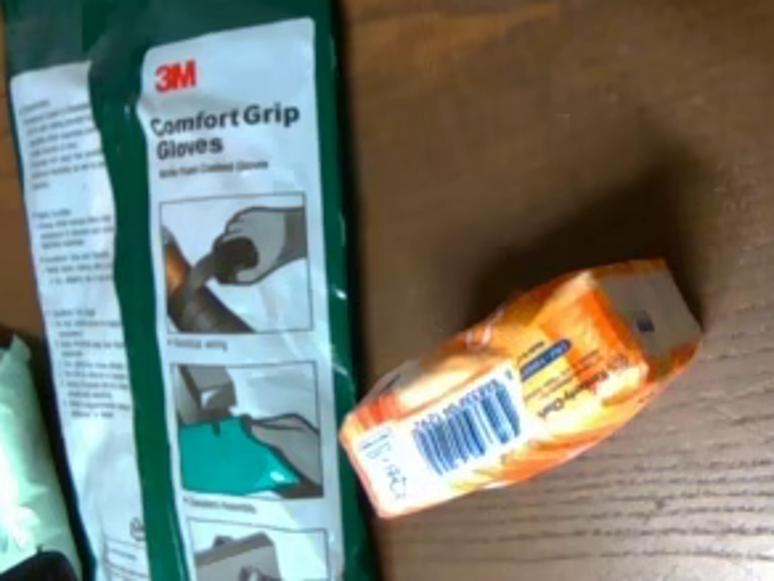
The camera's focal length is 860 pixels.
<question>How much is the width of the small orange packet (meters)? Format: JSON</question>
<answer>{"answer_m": 0.033}</answer>
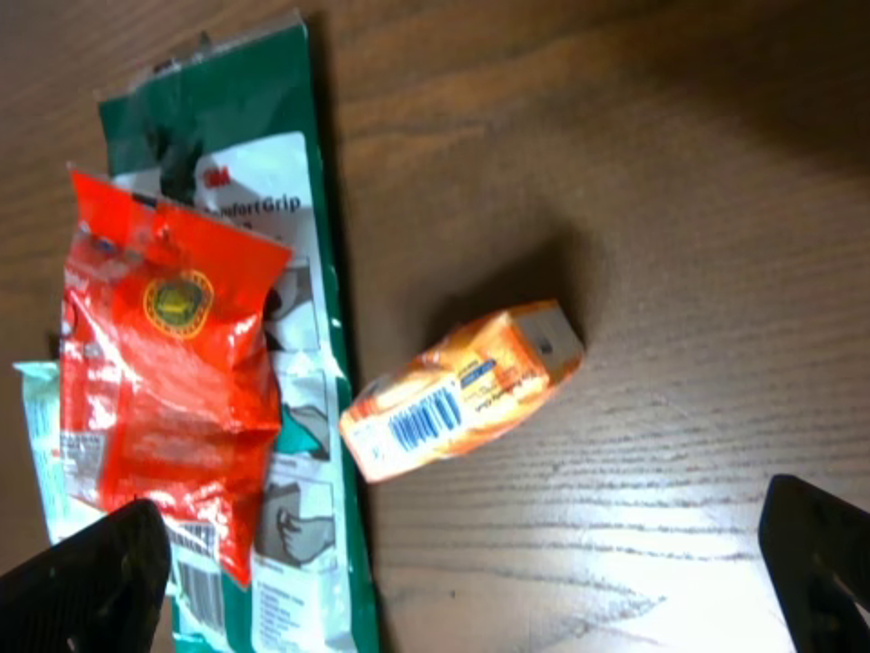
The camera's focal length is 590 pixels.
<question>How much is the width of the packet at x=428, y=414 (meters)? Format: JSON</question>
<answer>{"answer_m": 0.033}</answer>
